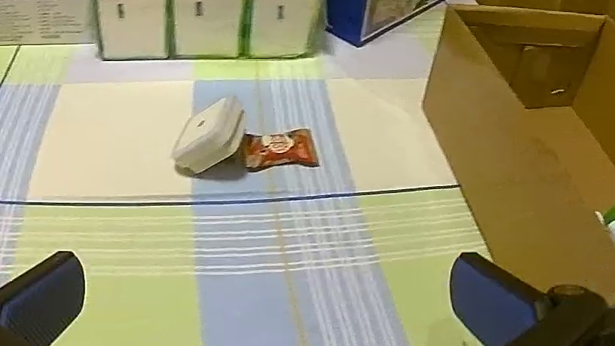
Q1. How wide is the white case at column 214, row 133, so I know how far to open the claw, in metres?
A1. 0.072 metres.

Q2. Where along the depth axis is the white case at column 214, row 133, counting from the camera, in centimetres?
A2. 46.7 centimetres.

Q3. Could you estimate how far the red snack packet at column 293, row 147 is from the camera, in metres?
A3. 0.521 metres.

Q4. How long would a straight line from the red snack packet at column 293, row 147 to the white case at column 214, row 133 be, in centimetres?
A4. 8.7 centimetres.

